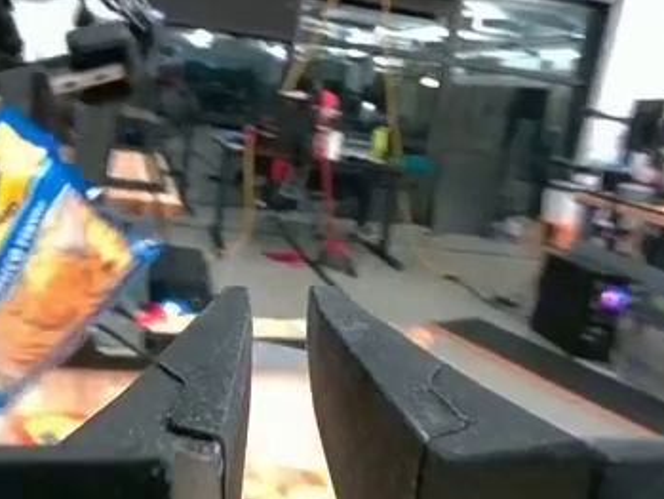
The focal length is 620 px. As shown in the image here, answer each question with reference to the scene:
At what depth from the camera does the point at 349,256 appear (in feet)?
15.742

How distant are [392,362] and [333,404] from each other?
0.051ft

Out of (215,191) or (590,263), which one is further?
(215,191)

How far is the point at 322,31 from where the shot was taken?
5.034 meters

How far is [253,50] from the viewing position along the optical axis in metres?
4.985

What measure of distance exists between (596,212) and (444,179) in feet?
5.575

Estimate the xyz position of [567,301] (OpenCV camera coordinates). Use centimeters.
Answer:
(125.3, 27.6, 361.2)

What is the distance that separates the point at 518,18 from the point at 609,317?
9.452 ft

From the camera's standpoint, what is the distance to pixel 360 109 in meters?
5.174

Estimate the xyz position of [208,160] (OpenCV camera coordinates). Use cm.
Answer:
(-104.3, -74.4, 511.6)

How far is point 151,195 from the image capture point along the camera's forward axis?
1.753m

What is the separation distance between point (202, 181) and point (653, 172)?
3205mm

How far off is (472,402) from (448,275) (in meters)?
4.703

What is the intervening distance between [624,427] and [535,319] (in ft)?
3.410

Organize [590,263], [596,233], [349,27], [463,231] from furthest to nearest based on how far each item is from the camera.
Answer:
[463,231] → [349,27] → [596,233] → [590,263]

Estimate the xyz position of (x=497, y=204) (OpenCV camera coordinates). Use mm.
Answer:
(1402, -396, 5651)

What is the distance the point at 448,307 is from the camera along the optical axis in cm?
400.9

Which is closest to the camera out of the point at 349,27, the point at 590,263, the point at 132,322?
the point at 132,322

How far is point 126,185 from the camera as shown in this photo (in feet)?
6.118

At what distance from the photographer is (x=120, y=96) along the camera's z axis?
15.55 inches

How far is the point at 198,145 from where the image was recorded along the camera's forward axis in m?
5.083

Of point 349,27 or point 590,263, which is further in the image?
point 349,27

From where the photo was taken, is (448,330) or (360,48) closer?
(448,330)
